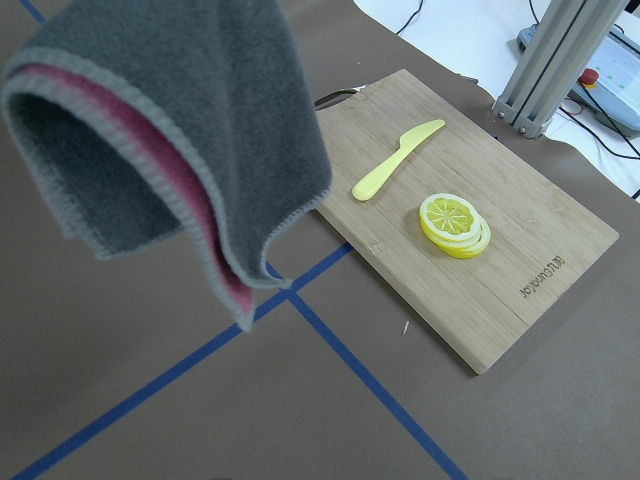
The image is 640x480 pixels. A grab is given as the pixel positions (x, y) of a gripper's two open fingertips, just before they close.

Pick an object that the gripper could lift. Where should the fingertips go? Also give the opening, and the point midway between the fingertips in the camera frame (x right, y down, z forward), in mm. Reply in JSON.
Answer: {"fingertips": [[411, 208], [492, 252]], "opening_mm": 90, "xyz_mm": [130, -8, 463]}

